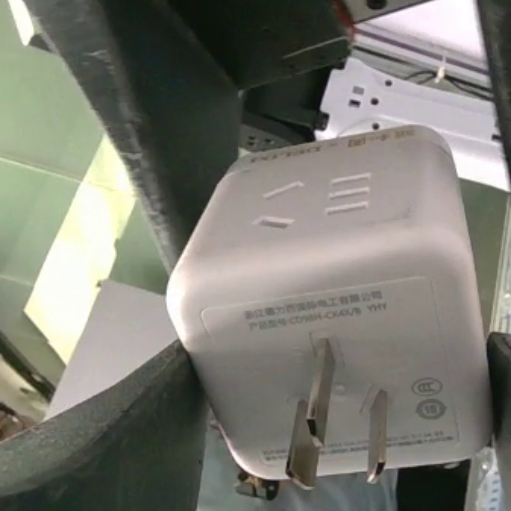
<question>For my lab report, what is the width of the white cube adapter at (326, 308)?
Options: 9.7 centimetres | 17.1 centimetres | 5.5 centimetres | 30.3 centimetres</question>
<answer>5.5 centimetres</answer>
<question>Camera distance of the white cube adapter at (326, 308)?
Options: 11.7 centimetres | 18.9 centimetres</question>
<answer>11.7 centimetres</answer>
